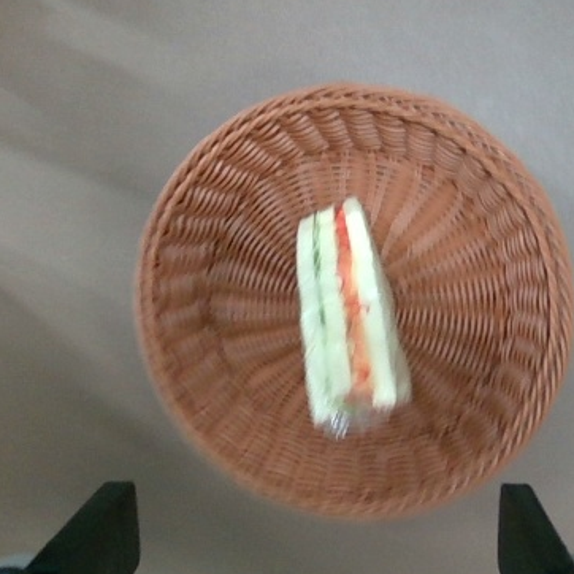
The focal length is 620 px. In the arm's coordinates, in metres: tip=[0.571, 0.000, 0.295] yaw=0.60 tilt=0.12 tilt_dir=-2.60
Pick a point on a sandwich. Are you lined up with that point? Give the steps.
Sandwich: at (352, 321)
Going straight down, the gripper lands at: (386, 330)
Error right in the picture ≈ -0.020 m
Error up in the picture ≈ 0.005 m
Picture right, in the arm's axes = (cos(yaw), sin(yaw)) = (cos(0.60), sin(0.60)) = (0.825, 0.565)
Picture up, in the arm's axes = (-sin(yaw), cos(yaw)) = (-0.565, 0.825)
Move = error right × picture right + error up × picture up = -0.020 × (0.825, 0.565) + 0.005 × (-0.565, 0.825) = (-0.019, -0.007) m
New position = tip + move = (0.571, 0.000) + (-0.019, -0.007) = (0.552, -0.007) m
Distance to move = √((-0.019)² + (-0.007)²) = 0.02025 m
Lined up (within 0.02 m)? 0.02025 ≥ 0.02, so no
